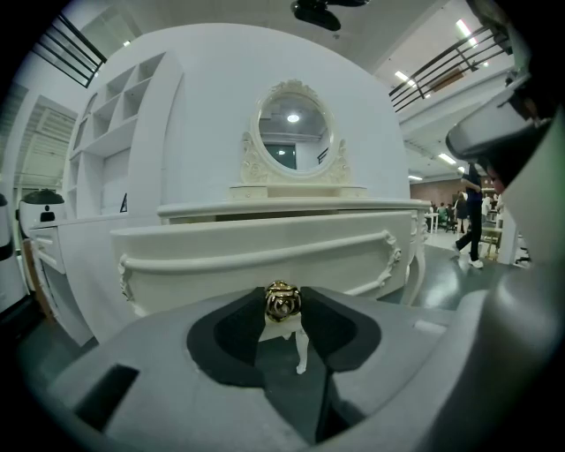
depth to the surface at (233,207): 28.0 centimeters
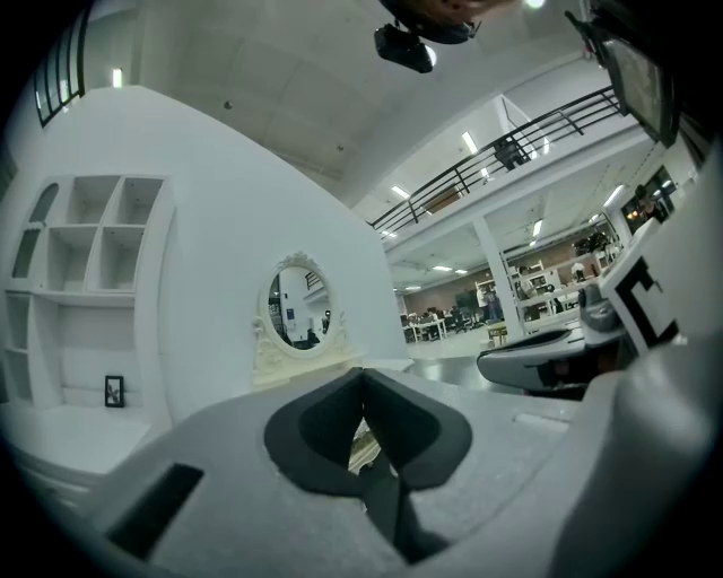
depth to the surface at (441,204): 326.4 centimeters
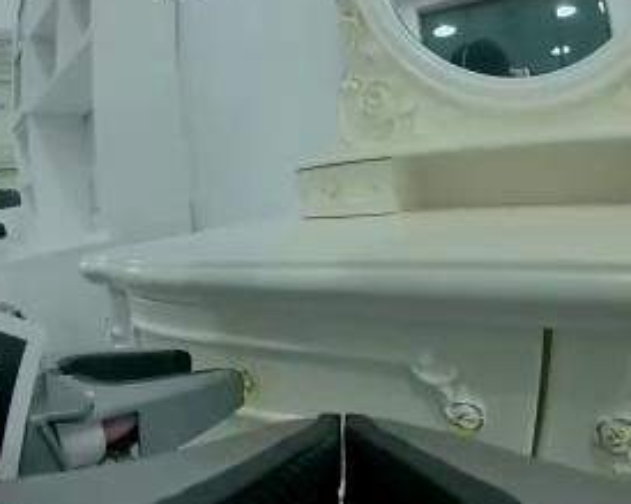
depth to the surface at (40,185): 112.5 centimeters
